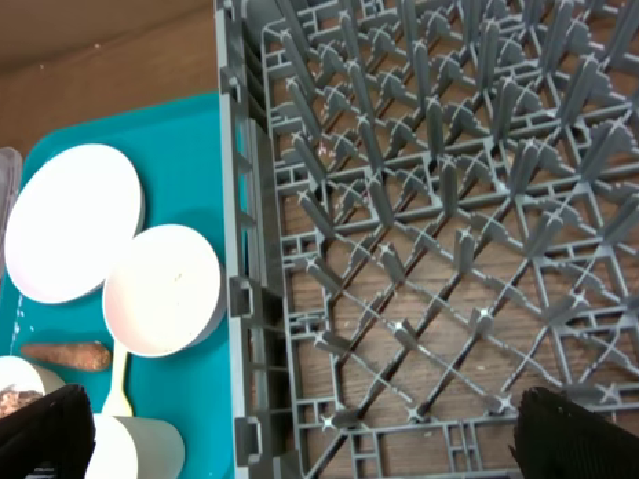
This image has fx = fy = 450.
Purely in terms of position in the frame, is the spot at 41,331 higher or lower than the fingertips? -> In the frame, the spot at 41,331 appears higher than the fingertips.
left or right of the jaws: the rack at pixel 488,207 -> Right, no doubt.
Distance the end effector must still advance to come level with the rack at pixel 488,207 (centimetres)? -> 28.6 centimetres forward.
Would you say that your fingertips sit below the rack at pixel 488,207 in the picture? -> Yes.
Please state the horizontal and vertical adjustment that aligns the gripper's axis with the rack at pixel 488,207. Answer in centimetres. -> Go 15.4 centimetres right and 5.6 centimetres down.
